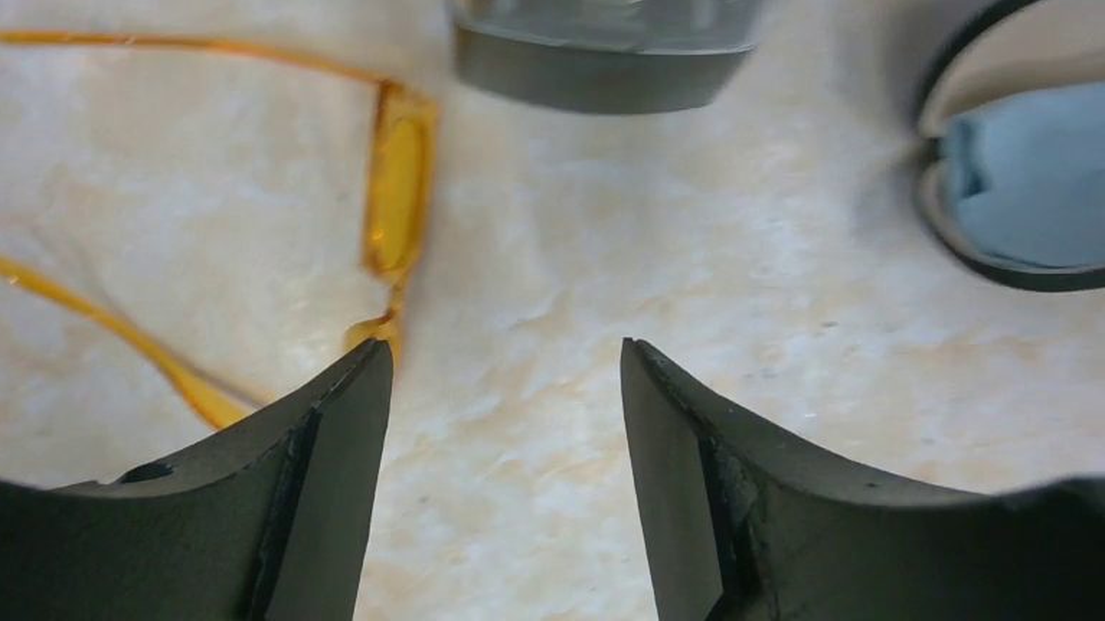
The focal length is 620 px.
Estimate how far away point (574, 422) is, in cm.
24.2
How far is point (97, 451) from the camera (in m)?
0.257
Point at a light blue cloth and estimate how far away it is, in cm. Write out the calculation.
Pixel: (1022, 146)
Opposite edges: (1022, 94), (1022, 264)
Apparent size = 264 - 94 = 170 px
True size ~ 5.5 cm
Distance from the camera = focal length * true size / apparent size = 620 * 5.5 / 170 = 20.1 cm
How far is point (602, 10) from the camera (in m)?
0.148
